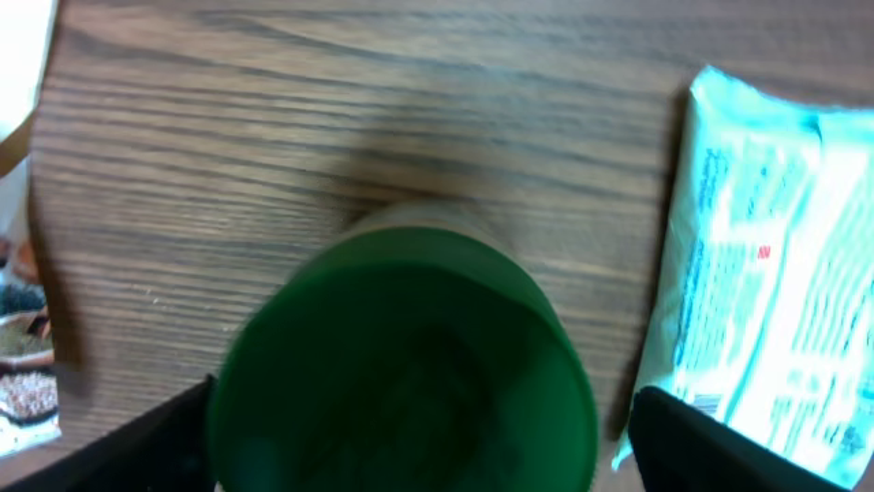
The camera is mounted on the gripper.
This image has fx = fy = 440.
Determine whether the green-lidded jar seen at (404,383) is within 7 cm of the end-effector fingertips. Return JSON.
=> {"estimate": true}
